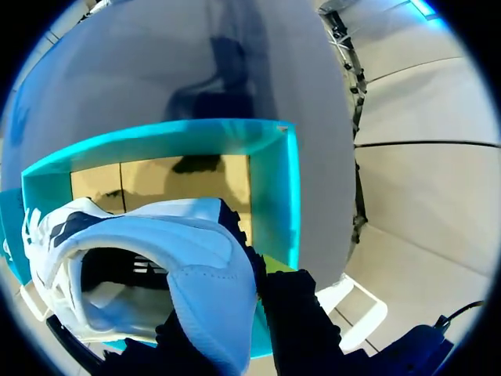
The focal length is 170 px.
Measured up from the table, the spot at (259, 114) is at 0cm.
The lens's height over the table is 25cm.
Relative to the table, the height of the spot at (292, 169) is 14cm.
